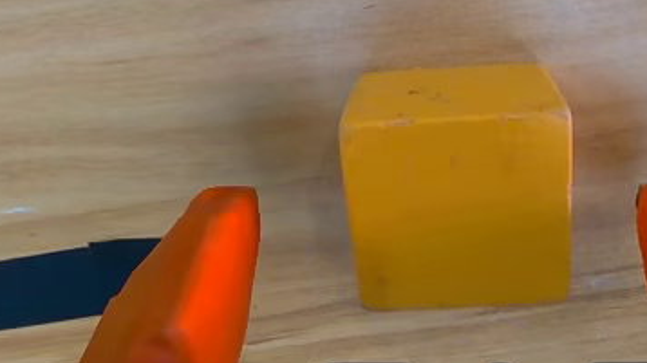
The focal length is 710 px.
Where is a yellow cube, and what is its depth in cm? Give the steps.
Position in the image: (454, 154)
Endpoints: (345, 190), (569, 182)
Size in pixels = √((569 - 345)² + (190 - 182)²) = 224 px
Real size ≈ 3.9 cm
Depth = focal length · real size / size in pixels = 710 · 3.9 / 224 = 12.4 cm
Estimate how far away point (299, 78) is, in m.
0.16
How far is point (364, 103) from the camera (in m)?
0.13
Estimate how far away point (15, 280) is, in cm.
18.0
